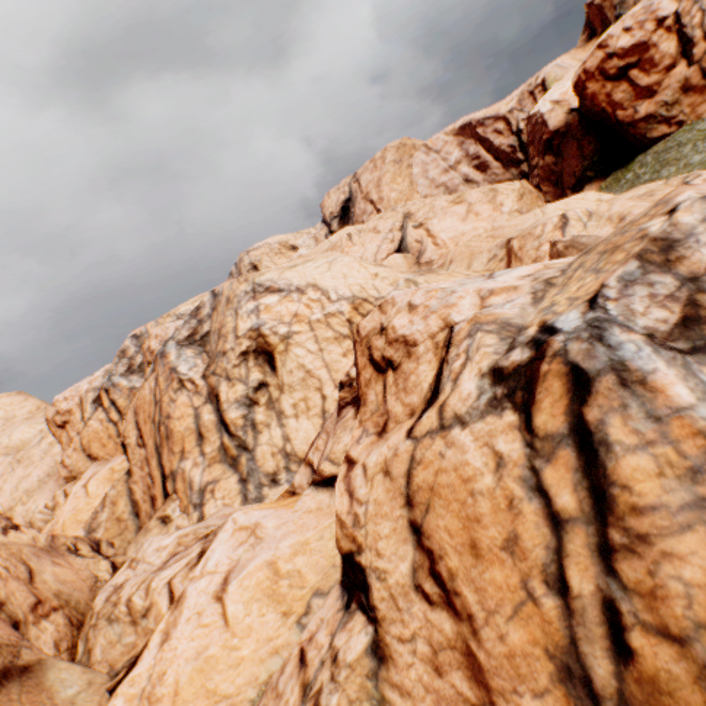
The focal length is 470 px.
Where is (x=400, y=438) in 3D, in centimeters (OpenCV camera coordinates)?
(93, 158, 901)

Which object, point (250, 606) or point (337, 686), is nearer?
point (337, 686)

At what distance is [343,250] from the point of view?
4339 centimetres

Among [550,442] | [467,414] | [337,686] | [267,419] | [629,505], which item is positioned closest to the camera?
[629,505]

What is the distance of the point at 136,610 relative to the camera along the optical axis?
14490mm

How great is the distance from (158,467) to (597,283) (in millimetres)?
28666

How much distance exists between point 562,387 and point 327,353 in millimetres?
18848

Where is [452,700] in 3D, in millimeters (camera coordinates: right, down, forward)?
(1547, 5192, 7477)

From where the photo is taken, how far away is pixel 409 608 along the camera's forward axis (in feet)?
26.9

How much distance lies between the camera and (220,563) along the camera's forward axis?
1345 centimetres

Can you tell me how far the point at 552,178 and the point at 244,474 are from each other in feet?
150

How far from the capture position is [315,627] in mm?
10437

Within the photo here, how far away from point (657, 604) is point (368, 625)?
17.9ft

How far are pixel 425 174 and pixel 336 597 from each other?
7486cm

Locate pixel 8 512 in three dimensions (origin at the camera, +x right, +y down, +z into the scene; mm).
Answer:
(-28973, 13187, 43579)

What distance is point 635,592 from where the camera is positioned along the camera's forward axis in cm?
524

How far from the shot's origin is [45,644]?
1511cm

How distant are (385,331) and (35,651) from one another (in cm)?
1220

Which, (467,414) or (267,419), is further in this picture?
(267,419)

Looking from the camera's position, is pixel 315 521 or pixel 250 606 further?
pixel 315 521

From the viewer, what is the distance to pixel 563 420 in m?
6.09

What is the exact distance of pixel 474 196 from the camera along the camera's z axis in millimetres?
39391

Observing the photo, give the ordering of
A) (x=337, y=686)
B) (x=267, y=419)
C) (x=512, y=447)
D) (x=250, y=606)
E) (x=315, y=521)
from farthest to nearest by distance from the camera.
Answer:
(x=267, y=419), (x=315, y=521), (x=250, y=606), (x=337, y=686), (x=512, y=447)
